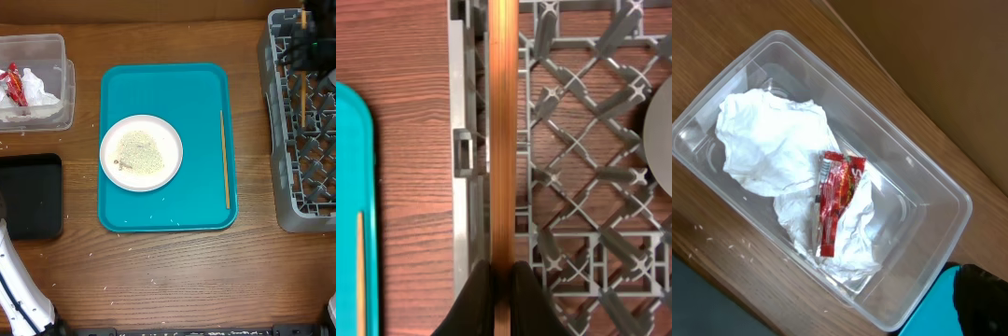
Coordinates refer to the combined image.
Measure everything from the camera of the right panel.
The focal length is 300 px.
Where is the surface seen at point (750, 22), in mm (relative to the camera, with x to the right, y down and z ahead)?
(-133, -214, 434)

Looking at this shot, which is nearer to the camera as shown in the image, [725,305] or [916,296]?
[916,296]

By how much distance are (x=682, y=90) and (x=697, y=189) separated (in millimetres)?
135

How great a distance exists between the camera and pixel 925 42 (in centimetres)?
41.1

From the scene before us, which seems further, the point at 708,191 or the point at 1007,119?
the point at 1007,119

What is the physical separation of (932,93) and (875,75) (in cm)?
9.3

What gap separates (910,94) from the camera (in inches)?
19.58

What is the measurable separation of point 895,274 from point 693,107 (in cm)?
33.0

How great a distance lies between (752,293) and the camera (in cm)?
37.7

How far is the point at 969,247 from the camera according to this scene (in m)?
0.489

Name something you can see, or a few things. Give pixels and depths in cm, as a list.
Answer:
- tub (921, 177): 40.3 cm

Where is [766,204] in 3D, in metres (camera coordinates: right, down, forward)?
(-0.097, 0.049, 0.394)

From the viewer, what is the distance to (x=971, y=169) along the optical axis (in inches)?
20.23

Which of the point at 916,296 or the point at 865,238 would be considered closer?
the point at 916,296

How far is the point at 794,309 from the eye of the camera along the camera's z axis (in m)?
0.391

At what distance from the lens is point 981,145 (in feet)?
1.567

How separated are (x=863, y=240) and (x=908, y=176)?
107mm

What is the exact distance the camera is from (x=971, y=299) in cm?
9.1
